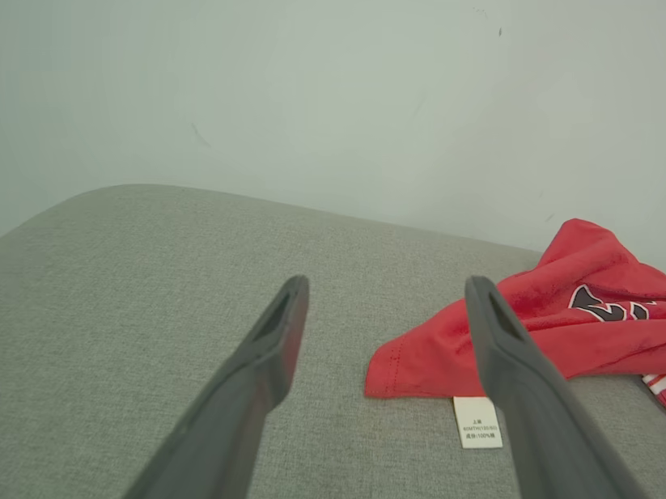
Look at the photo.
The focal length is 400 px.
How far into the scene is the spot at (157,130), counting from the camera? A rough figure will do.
Approximately 603 mm.

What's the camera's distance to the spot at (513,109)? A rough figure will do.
Somewhere near 537 mm.

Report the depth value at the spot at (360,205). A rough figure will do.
Maybe 628 mm.

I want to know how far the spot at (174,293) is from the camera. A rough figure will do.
296 mm or so.

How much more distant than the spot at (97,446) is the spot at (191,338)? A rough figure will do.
59 mm farther.

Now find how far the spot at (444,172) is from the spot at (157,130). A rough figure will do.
Roughly 430 mm in a straight line.

